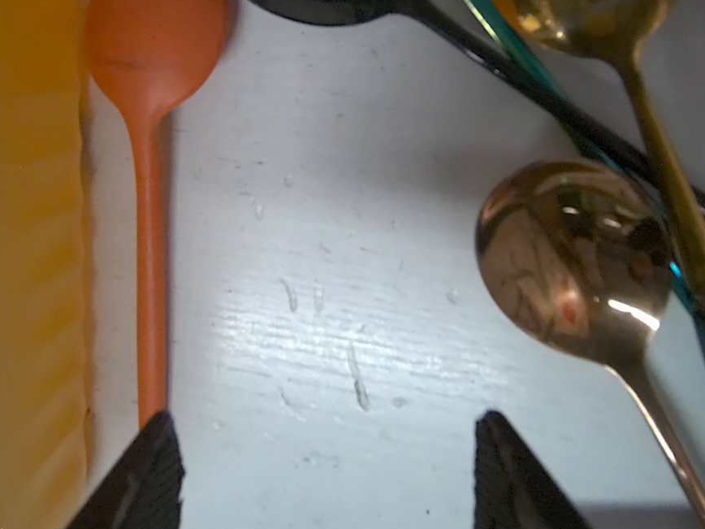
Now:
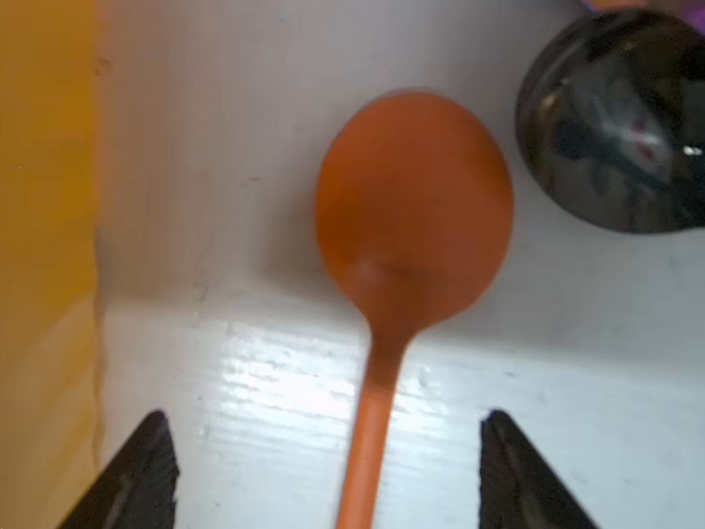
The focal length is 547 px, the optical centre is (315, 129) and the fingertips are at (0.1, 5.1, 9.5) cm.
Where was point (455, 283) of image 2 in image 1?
[179, 71]
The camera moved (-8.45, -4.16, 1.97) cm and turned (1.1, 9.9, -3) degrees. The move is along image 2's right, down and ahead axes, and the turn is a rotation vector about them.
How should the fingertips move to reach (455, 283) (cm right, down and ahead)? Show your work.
Match in image 1: (179, 71)
Lens distortion: small
With the camera's turn undone = (179, 71) rotated by (-1.1, -9.9, 3) degrees = (77, 68)
Disparity in x = 77 - 455 = -378 px
Pixels from centre = 77 - 315 = -238 px
Depth = (focal length * move right - pixels from centre * move ahead) / disparity = (547 * (-8.45) - (-238) * 1.97) / (-378) = (-4622.15 - (-468.86)) / (-378) = -4153.29 / (-378) = 11.0 cm
Right of the camera ≈ 2.8 cm
Down from the camera ≈ 2.9 cm
Offset = (right, down, depth) - fingertips = (2.8, 2.9, 11.0) - (0.1, 5.1, 9.5) = (2.7, -2.2, 1.5) cm
Would the fingertips close on that exact spot? no
